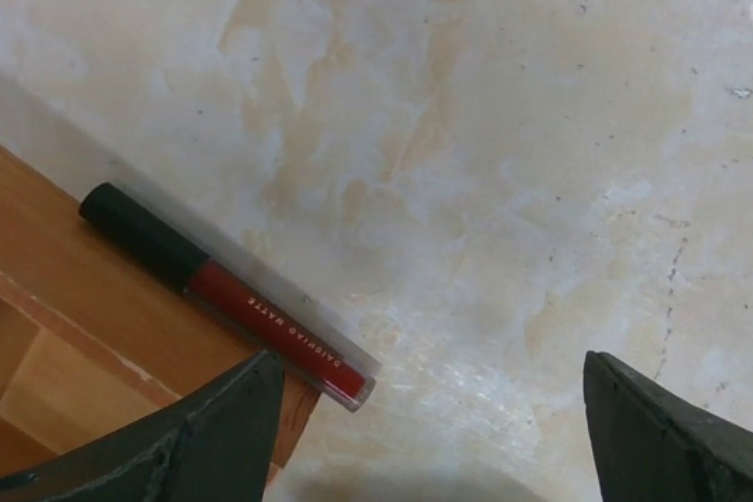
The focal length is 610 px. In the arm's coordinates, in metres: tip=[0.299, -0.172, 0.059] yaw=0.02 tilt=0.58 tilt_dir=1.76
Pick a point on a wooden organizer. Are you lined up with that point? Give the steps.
Wooden organizer: at (10, 341)
Where the gripper would land: (446, 297)
Gap right in the image ≈ -0.133 m
Gap up in the image ≈ -0.011 m
Image right, in the arm's axes = (cos(yaw), sin(yaw)) = (cos(0.02), sin(0.02)) = (1.000, 0.020)
Image up, in the arm's axes = (-sin(yaw), cos(yaw)) = (-0.020, 1.000)
Move = gap right * image right + gap up * image up = -0.133 * (1.000, 0.020) + (-0.011) * (-0.020, 1.000) = (-0.133, -0.014) m
Goal = tip + move = (0.299, -0.172) + (-0.133, -0.014) = (0.166, -0.186) m
Length of the move = sqrt((-0.133)^2 + (-0.014)^2) = 0.134 m
Lined up (within 0.02 m)? 0.134 >= 0.02, so no
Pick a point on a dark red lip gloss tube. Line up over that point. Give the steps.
Dark red lip gloss tube: at (181, 264)
Where the gripper would land: (446, 297)
Gap right in the image ≈ -0.080 m
Gap up in the image ≈ 0.013 m
Image right, in the arm's axes = (cos(yaw), sin(yaw)) = (cos(0.02), sin(0.02)) = (1.000, 0.020)
Image up, in the arm's axes = (-sin(yaw), cos(yaw)) = (-0.020, 1.000)
Move = gap right * image right + gap up * image up = -0.080 * (1.000, 0.020) + 0.013 * (-0.020, 1.000) = (-0.080, 0.011) m
Goal = tip + move = (0.299, -0.172) + (-0.080, 0.011) = (0.219, -0.161) m
Length of the move = sqrt((-0.080)^2 + 0.011^2) = 0.081 m
Lined up before the move (within 0.02 m)? 0.081 >= 0.02, so no
